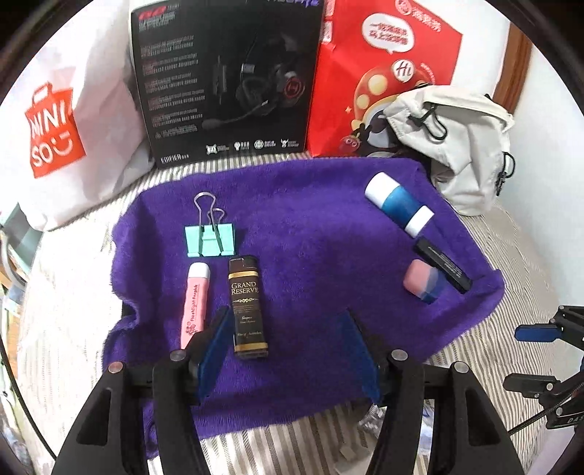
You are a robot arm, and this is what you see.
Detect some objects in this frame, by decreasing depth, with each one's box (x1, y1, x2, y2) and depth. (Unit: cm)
1. blue white bottle: [365, 172, 434, 238]; 20.8 cm
2. purple towel: [103, 158, 504, 438]; 19.8 cm
3. mint green binder clip: [185, 191, 235, 257]; 17.9 cm
4. pink blue eraser: [403, 259, 447, 304]; 16.7 cm
5. pink tube: [180, 262, 210, 349]; 14.7 cm

